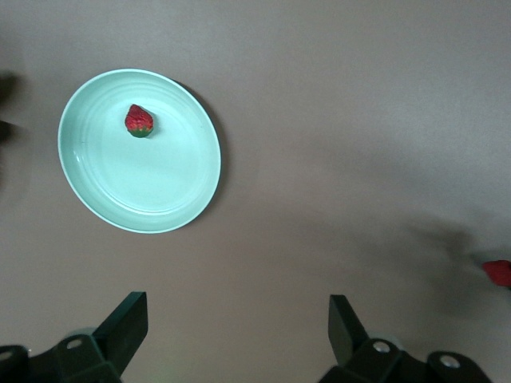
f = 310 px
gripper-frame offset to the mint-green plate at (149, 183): Left 13 cm, up 6 cm, forward 24 cm.
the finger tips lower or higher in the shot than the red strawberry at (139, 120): Lower.
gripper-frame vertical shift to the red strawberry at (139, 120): Up 13 cm.
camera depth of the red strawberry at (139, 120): 35 cm.
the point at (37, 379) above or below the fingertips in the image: Below.
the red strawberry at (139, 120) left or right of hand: Left.
